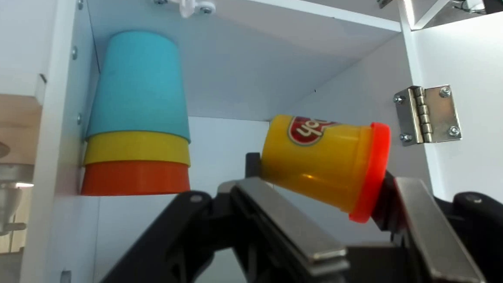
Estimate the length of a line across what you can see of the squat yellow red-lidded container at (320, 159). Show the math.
True size ≈ 5.7 cm
Edges: (264, 142), (383, 177)
Apparent size = sqrt((383 - 264)^2 + (177 - 142)^2) = 124 px
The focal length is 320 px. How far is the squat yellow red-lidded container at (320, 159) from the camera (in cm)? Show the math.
Depth = focal length * true size / apparent size = 320 * 5.7 / 124 = 14.7 cm
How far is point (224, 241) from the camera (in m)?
0.114
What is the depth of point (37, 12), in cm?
15.4
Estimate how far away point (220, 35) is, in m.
0.254
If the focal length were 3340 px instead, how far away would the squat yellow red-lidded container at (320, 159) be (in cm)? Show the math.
Depth = focal length * true size / apparent size = 3340 * 5.7 / 124 = 153.5 cm
